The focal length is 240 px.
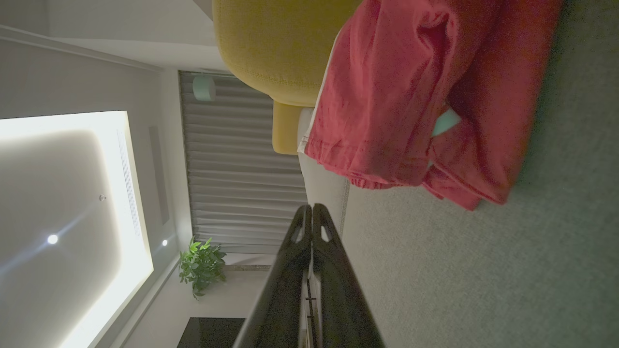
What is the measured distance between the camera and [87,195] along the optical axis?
2297mm

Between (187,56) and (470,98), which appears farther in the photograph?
(187,56)

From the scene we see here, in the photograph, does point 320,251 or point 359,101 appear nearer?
point 320,251

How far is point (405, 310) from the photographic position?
22.1 cm

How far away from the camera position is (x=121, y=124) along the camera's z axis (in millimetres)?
2676

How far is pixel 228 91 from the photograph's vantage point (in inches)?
141.05

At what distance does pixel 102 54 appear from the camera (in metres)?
2.179

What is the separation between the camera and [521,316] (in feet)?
0.398

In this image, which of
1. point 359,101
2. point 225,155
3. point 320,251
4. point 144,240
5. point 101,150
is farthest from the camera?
point 225,155

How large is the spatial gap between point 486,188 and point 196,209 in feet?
14.952

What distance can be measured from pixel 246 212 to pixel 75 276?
239.5 centimetres

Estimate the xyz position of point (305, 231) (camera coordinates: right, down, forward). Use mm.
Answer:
(-2, 14, 88)

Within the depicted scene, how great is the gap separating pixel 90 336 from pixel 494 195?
3.556 meters

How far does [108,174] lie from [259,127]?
2.054 m

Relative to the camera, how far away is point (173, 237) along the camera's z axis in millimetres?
4220

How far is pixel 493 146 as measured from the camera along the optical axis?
0.120 m

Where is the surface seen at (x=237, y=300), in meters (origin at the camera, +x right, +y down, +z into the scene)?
(-1.042, 1.536, 3.400)

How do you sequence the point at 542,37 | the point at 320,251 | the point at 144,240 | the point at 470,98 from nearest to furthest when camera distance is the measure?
the point at 320,251 < the point at 542,37 < the point at 470,98 < the point at 144,240

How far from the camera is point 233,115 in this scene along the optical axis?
370.2 cm

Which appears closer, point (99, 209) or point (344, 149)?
point (344, 149)

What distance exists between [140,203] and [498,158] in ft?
12.521

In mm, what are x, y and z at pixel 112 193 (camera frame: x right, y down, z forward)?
(-2227, -4, 2640)

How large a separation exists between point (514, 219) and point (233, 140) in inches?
158.80
